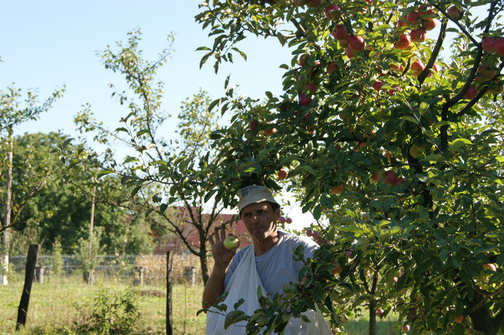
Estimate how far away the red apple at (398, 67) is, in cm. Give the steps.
Edges: (390, 66), (404, 67)
True span ~ 7.5 cm
Span in the image = sqrt((404 - 390)**2 + (67 - 66)**2) = 14 px
Focal length ~ 490 px
Depth = focal length * true span / span in the image = 490 * 7.5 / 14 = 262.5 cm
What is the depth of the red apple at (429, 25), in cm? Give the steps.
Edges: (422, 24), (437, 24)
True span ~ 7.3 cm
Span in the image = 437 - 422 = 15 px
Depth = focal length * true span / span in the image = 490 * 7.3 / 15 = 238.5 cm
